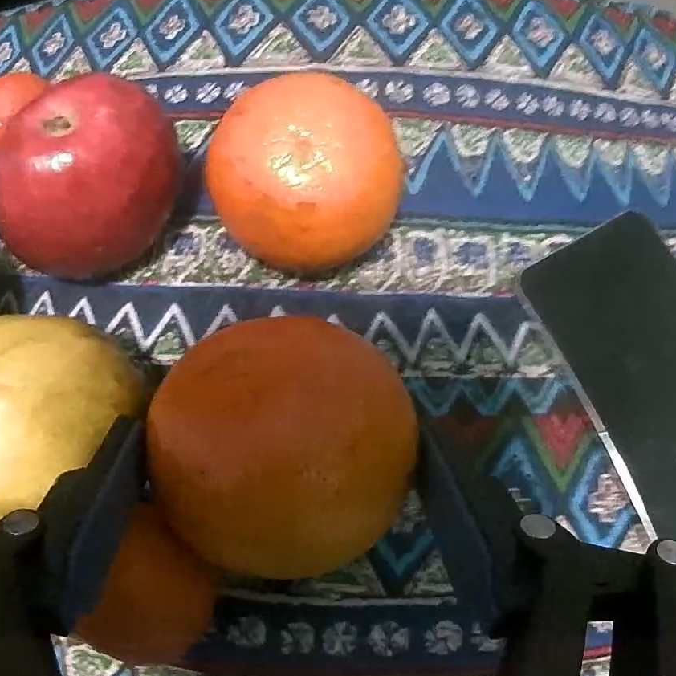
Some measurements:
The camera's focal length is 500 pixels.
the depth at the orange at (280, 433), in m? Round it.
0.10
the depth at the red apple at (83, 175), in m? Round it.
0.14
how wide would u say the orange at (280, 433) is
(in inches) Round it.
2
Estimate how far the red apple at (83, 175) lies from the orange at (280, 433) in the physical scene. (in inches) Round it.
4
